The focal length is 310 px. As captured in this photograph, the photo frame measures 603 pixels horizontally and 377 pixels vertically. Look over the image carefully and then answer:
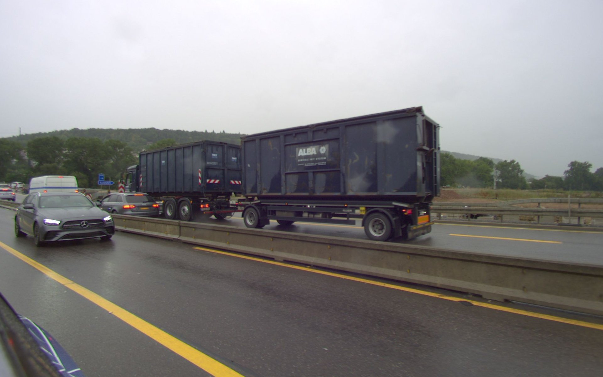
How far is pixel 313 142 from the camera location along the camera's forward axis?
1058 cm

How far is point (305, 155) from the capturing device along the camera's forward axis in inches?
426

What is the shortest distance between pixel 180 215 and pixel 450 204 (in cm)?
1211

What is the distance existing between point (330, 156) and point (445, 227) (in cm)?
396

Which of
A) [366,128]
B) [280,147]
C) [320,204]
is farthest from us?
[280,147]

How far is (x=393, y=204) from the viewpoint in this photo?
29.7 feet

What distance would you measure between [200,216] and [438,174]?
10499mm

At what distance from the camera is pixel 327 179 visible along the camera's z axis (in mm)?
10272

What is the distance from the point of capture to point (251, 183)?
1568cm

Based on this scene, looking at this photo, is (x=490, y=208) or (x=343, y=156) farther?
(x=490, y=208)

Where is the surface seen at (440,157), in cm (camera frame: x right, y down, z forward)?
(373, -75, 812)

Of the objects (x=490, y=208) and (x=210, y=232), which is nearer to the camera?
(x=210, y=232)

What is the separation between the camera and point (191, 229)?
28.9ft

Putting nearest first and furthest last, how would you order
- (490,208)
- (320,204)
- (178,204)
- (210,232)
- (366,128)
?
1. (210,232)
2. (366,128)
3. (320,204)
4. (490,208)
5. (178,204)

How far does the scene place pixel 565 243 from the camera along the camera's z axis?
8377 mm

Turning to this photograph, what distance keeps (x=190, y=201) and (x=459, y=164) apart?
39.5 ft

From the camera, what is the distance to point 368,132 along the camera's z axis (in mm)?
9365

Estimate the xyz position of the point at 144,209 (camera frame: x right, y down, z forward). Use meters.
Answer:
(-6.39, 0.88, 13.14)

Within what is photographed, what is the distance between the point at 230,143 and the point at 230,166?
1.07 metres

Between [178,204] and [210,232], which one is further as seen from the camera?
[178,204]

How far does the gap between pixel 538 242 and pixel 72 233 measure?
44.1 ft

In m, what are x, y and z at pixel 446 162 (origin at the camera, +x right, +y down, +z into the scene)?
(3.86, -0.62, 8.11)

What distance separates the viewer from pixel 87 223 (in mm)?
9695
